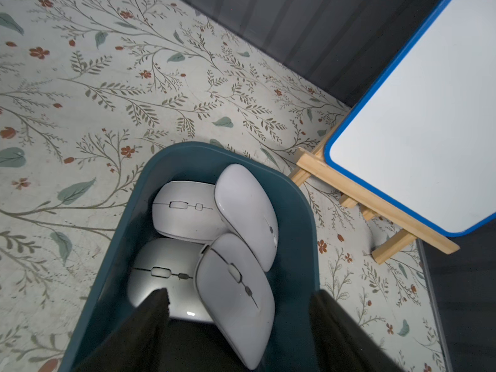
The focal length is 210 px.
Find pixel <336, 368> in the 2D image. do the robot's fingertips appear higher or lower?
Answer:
In the 2D image, the robot's fingertips appear higher than pixel <336, 368>.
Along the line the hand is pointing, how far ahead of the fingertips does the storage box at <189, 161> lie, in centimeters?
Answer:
12.5 cm from the fingertips.
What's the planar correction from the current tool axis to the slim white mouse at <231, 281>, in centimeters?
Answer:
Shift 1.0 cm left and 5.4 cm down.
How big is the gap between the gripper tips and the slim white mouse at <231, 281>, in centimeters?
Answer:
7.8 cm, roughly.
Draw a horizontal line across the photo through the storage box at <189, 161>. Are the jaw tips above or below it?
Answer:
The jaw tips appear below the storage box at <189, 161> in the photo.
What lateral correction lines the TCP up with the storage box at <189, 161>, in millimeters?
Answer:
From here, 52 mm left.
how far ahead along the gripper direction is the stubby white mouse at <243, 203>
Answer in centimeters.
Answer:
9.8 cm forward.
